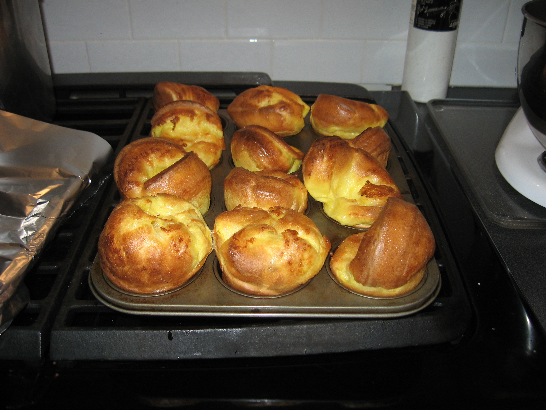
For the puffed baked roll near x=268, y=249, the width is 87 mm.
